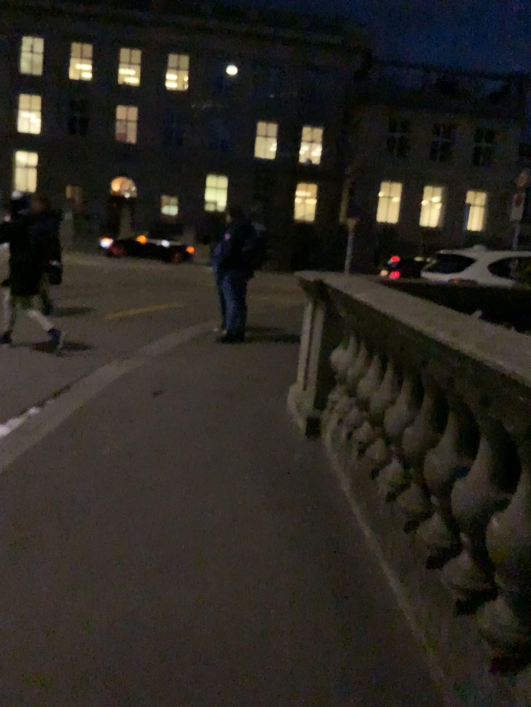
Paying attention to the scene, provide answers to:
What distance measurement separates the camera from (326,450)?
12.0 feet

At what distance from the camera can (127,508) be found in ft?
9.16

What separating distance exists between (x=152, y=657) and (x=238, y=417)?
98.1 inches

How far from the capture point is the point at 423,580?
2074 mm

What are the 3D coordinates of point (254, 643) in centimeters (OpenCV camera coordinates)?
(-3, 97, 193)

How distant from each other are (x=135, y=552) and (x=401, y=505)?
1.10m

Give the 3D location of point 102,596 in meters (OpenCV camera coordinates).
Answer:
(-0.58, 0.90, 2.13)

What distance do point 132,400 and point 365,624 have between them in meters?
2.83

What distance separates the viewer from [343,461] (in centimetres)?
327

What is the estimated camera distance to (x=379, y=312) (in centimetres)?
251

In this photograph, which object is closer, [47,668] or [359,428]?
[47,668]

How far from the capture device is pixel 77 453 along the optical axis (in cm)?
343

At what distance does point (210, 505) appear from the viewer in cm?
288

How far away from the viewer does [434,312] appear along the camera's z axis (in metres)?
2.20

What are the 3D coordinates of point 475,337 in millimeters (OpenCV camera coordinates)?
(649, -27, 1823)

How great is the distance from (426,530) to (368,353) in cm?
113

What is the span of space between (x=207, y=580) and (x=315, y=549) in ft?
1.71

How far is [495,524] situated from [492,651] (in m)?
0.35

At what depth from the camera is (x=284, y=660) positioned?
1869 mm

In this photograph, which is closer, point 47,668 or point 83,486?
point 47,668
